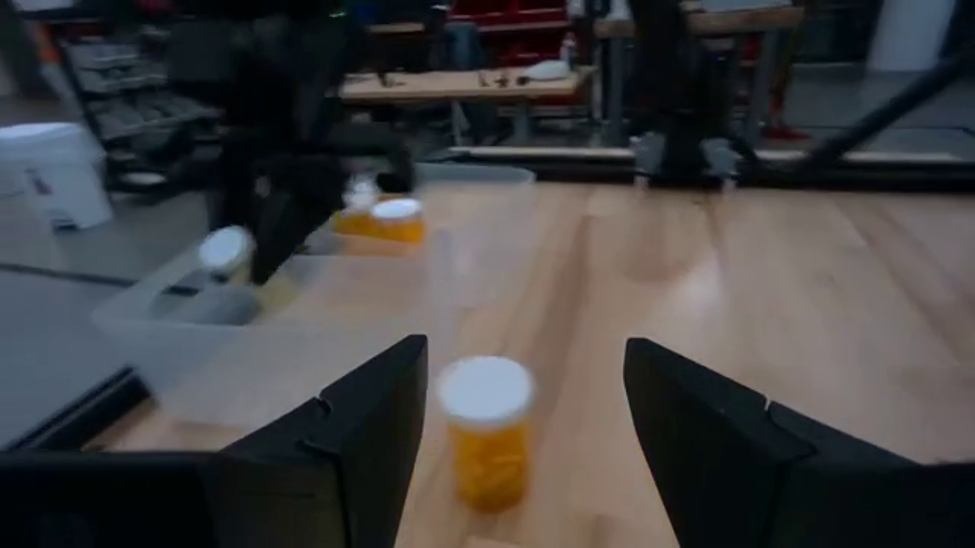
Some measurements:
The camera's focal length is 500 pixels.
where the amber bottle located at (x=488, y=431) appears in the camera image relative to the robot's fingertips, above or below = Below.
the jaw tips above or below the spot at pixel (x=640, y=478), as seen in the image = Above.
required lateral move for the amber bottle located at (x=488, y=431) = Left.
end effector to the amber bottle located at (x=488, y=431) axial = 0.084 m.
